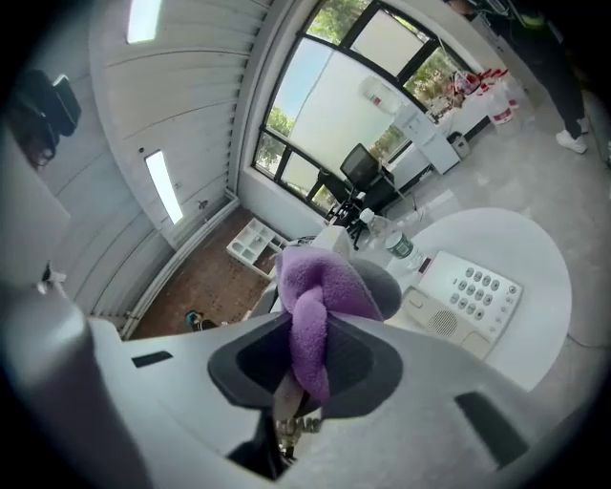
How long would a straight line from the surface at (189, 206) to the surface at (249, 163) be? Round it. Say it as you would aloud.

One hundred fifty-six centimetres.

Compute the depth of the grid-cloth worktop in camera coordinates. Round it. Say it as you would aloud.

No grid-cloth worktop visible.

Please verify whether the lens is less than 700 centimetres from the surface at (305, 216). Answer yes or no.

Yes.

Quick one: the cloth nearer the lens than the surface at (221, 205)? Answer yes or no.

Yes.

